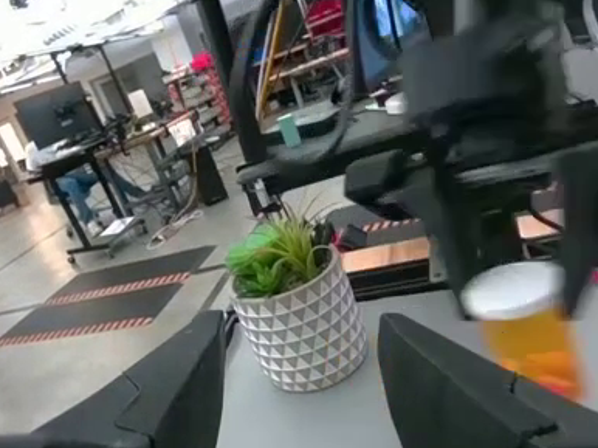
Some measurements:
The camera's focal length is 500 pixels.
Q1. If the white cap near <513, 292> had to be moved to sit on the centre marker, should it go left or right?
A1. left

Q2. From the camera's view, to sweep the white cap near <513, 292> away from the gripper, do you sweep to the left?
A2. no

